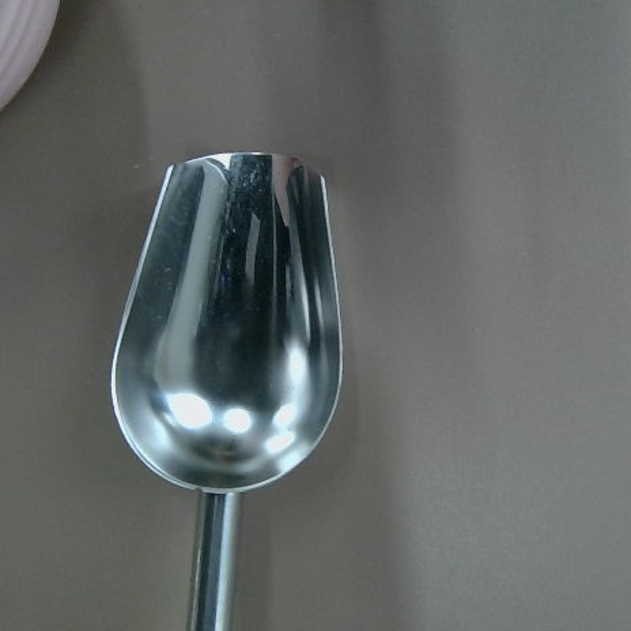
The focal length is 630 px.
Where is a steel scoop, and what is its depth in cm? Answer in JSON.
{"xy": [229, 356], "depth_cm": 27.3}
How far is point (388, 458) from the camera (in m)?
0.30
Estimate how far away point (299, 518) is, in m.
0.30
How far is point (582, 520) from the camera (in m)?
0.29
